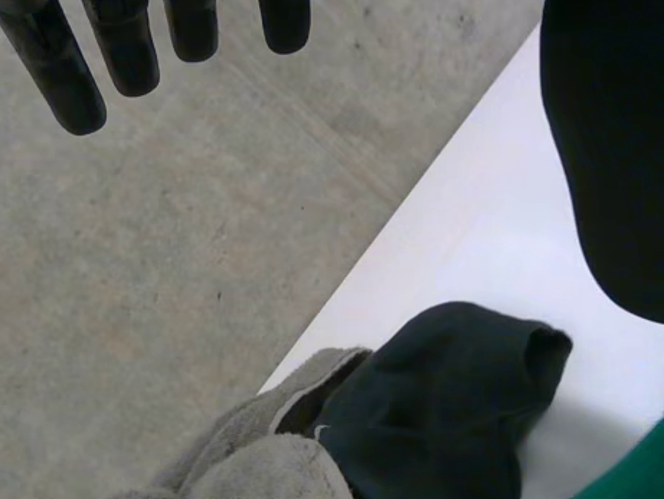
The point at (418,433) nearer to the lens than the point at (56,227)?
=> yep
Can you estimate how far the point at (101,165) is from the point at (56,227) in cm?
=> 7.5 cm
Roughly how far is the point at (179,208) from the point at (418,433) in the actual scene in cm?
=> 36.7 cm
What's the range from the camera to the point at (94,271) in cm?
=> 55.4 cm
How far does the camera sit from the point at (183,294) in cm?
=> 58.4 cm
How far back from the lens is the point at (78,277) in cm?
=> 54.9 cm
